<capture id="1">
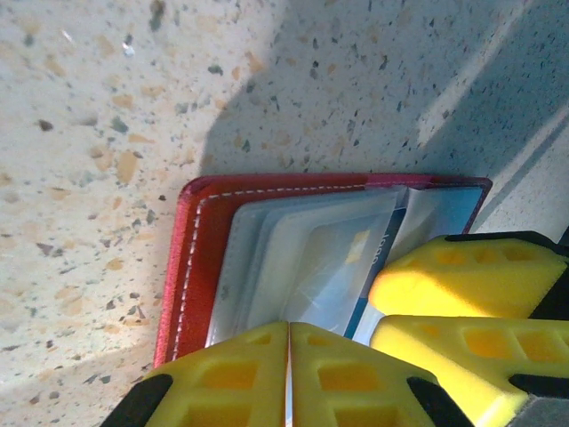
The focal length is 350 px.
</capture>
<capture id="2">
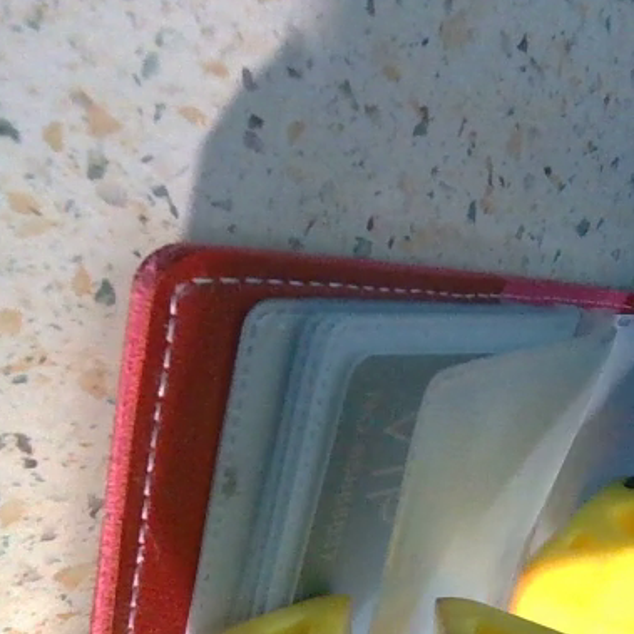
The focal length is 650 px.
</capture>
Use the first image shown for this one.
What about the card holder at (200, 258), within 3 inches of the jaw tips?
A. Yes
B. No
A
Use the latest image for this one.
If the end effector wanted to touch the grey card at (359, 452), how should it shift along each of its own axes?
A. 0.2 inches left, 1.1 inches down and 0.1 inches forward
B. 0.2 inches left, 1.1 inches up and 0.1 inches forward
B
